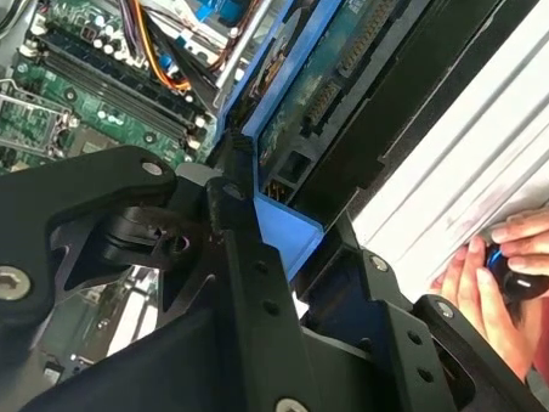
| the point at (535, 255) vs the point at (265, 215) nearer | point at (265, 215) |
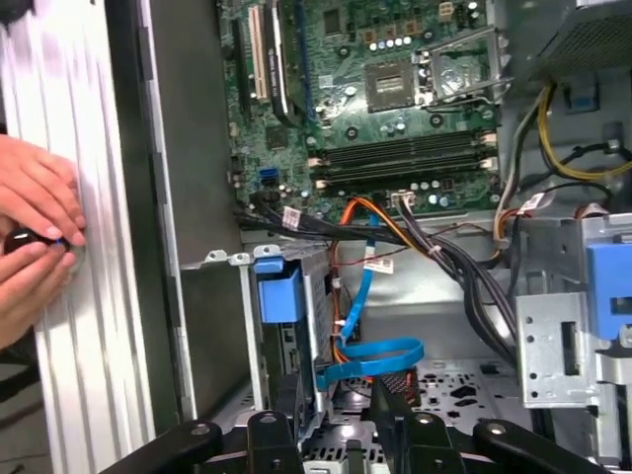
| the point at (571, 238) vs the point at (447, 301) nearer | point at (571, 238) |
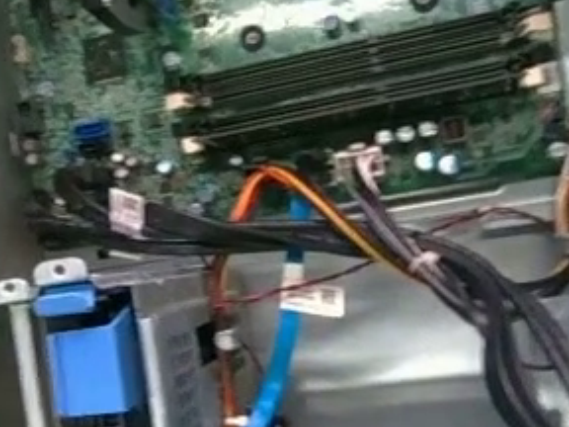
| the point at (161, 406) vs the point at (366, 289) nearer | point at (161, 406) |
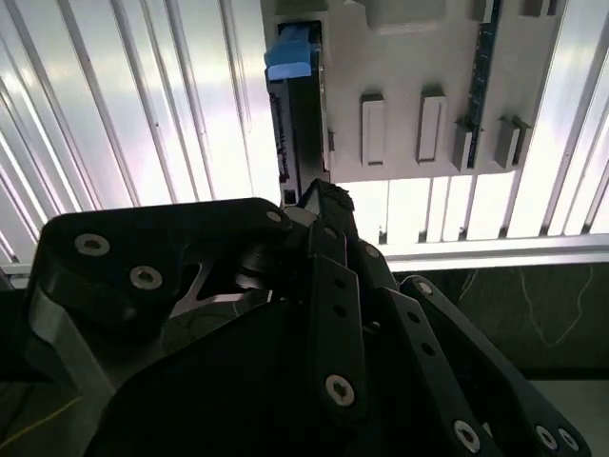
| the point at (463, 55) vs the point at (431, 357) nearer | point at (431, 357) |
